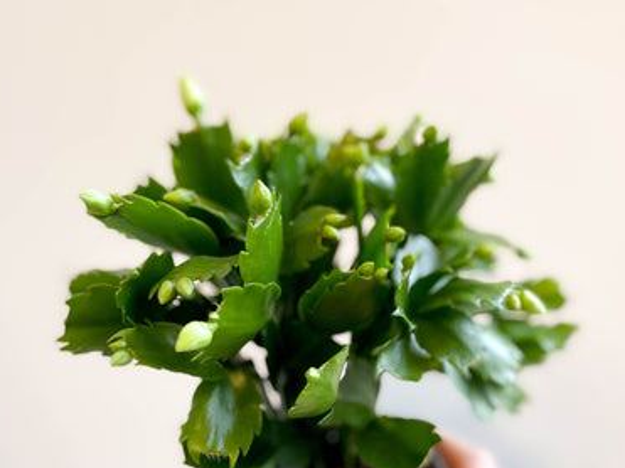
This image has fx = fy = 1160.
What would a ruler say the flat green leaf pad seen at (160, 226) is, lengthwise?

41 millimeters.

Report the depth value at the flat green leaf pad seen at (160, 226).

379 millimeters.

